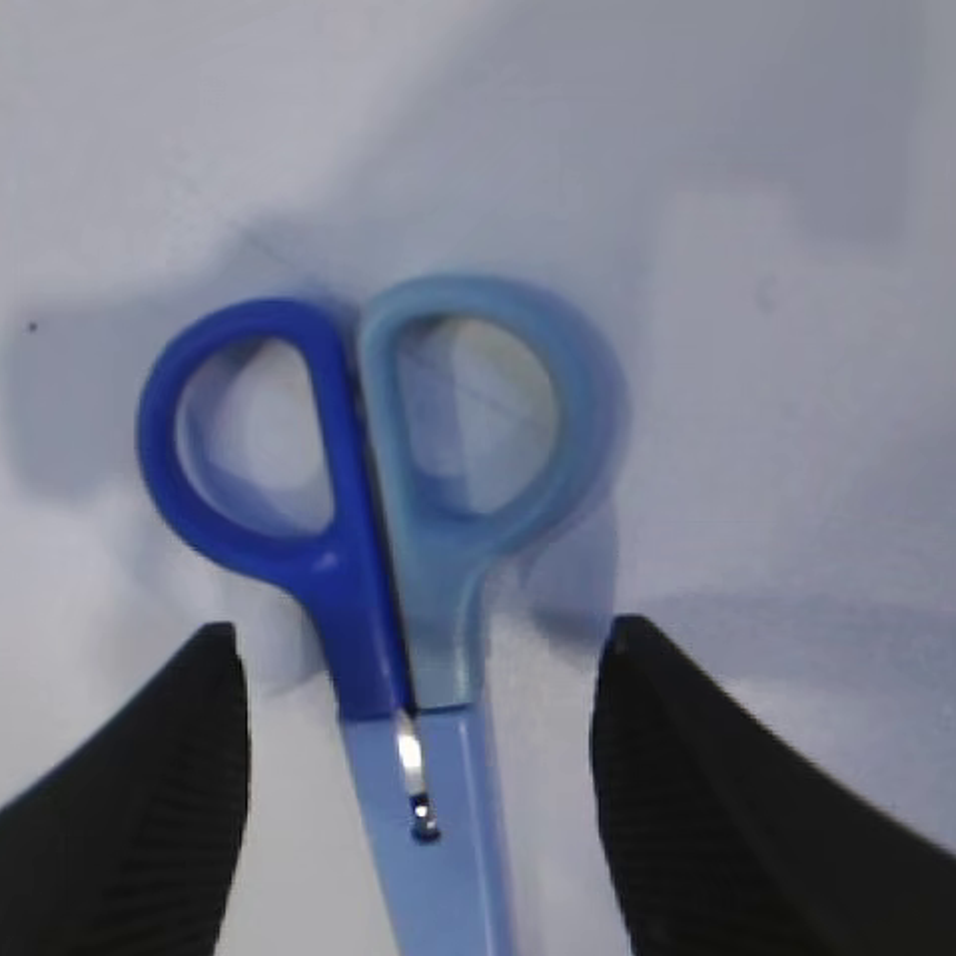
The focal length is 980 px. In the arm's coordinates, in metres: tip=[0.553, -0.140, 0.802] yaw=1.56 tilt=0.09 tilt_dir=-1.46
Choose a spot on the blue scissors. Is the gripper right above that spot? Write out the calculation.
Blue scissors: pixel (382, 579)
Spot straight below the gripper: (417, 639)
Gap right in the picture ≈ -0.004 m
Gap up in the picture ≈ 0.008 m
Picture right, in the arm's axes = (cos(yaw), sin(yaw)) = (cos(1.56), sin(1.56)) = (0.011, 1.000)
Picture up, in the arm's axes = (-sin(yaw), cos(yaw)) = (-1.000, 0.011)
Move = gap right × picture right + gap up × picture up = -0.004 × (0.011, 1.000) + 0.008 × (-1.000, 0.011) = (-0.008, -0.004) m
New position = tip + move = (0.553, -0.140) + (-0.008, -0.004) = (0.545, -0.144) m
Length of the move = √((-0.008)² + (-0.004)²) = 0.009 m
Lined up (within 0.02 m)? 0.009 < 0.02, so yes
